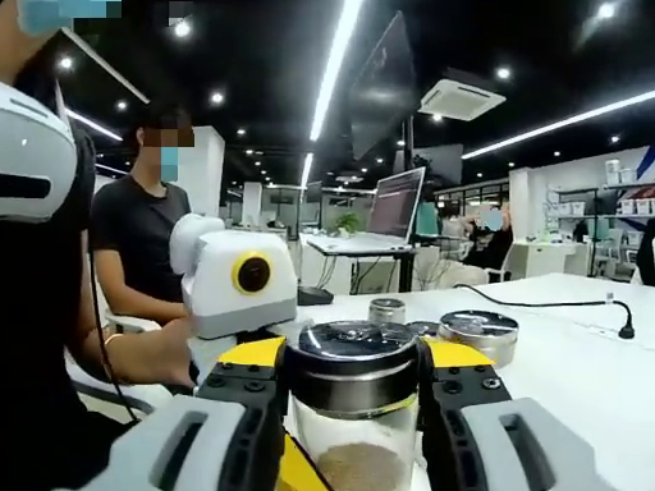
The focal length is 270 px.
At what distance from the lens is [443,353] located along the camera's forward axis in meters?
0.09

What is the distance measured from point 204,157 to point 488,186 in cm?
561.6

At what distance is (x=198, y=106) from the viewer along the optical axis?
12.464 ft

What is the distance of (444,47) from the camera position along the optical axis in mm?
2056

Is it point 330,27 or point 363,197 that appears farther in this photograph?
point 363,197

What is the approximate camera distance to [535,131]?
2.92 m

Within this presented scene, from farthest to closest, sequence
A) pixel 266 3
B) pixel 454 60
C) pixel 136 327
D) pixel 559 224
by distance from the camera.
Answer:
pixel 559 224
pixel 454 60
pixel 266 3
pixel 136 327

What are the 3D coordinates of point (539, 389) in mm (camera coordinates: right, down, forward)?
(232, 174, 204)

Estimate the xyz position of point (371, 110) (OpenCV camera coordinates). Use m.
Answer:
(0.158, -0.502, 0.908)

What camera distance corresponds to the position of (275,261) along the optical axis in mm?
166

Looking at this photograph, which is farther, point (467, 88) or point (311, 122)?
point (311, 122)

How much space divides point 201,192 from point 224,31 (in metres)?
3.00

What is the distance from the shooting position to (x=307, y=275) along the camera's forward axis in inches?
88.25

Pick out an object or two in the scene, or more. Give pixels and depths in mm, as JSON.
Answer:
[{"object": "seated person", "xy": [133, 234], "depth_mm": 666}, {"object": "steel collar", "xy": [351, 365], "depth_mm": 84}, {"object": "laptop", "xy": [389, 211], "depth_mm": 913}]

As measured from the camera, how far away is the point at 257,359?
3.46 inches

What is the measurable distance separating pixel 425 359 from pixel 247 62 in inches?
140.74

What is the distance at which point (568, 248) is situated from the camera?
247.1 cm

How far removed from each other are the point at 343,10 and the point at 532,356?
7.518 ft
